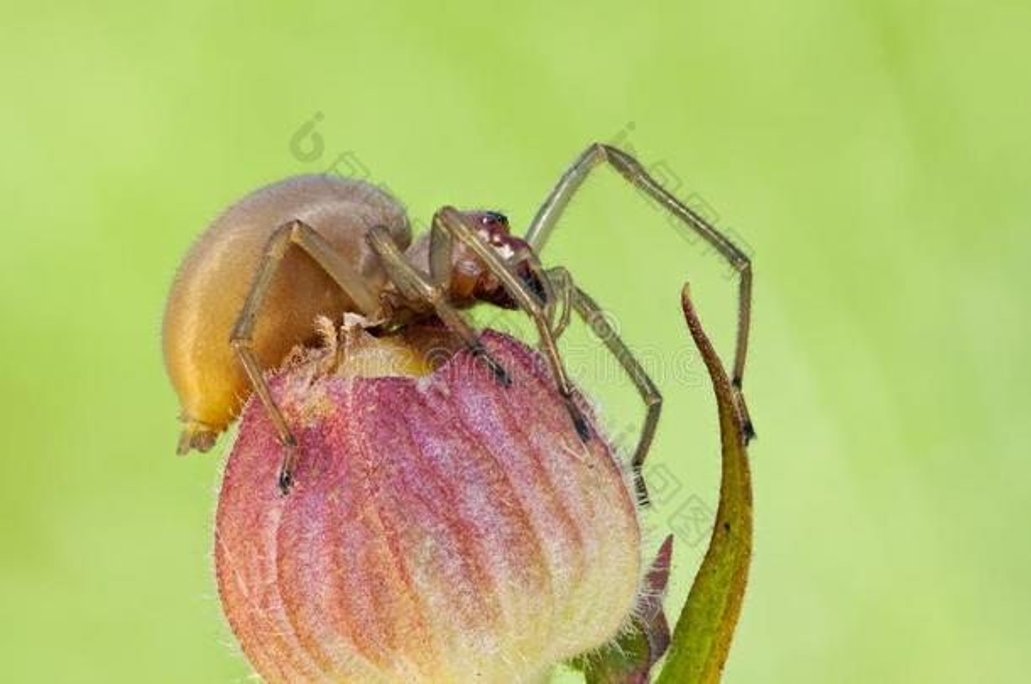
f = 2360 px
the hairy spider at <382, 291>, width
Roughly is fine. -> about 0.01 metres
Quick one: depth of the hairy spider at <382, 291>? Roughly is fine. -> about 0.08 metres
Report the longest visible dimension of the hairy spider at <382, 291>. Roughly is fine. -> about 0.02 metres
